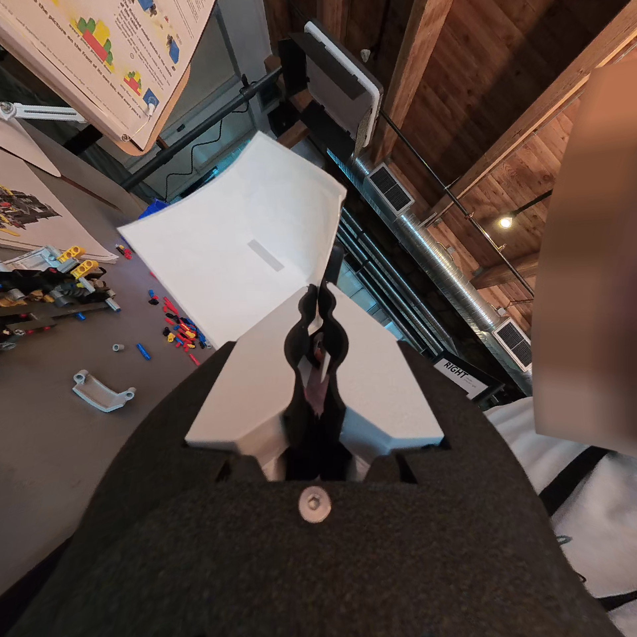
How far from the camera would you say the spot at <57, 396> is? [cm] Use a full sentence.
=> The spot at <57, 396> lies at roughly 20.9 centimetres from the camera.
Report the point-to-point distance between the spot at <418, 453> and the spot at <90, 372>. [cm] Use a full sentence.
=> distance from the spot at <418, 453> to the spot at <90, 372> is roughly 30.2 centimetres
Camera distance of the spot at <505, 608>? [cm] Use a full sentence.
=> From the viewpoint of this photo, the spot at <505, 608> is 3.9 centimetres away.
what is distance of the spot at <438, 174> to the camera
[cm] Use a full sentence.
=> As far as I can tell, the spot at <438, 174> is 367.2 centimetres from the camera.
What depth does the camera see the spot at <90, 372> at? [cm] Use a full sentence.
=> Relative to the camera, the spot at <90, 372> sits at a depth of 25.0 centimetres.
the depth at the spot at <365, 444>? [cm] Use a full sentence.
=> The camera sees the spot at <365, 444> at a depth of 6.8 centimetres.
